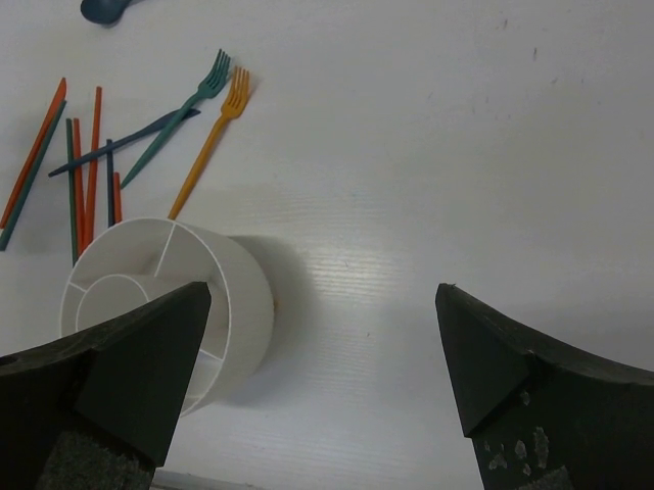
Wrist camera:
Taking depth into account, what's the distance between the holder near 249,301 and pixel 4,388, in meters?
approx. 0.222m
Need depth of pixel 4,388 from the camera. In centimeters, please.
approx. 6.4cm
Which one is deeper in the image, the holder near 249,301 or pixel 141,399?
the holder near 249,301
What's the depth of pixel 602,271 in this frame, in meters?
approx. 0.290m
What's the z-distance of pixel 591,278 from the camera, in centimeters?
approx. 29.2cm
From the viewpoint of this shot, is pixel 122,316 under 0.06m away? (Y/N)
N
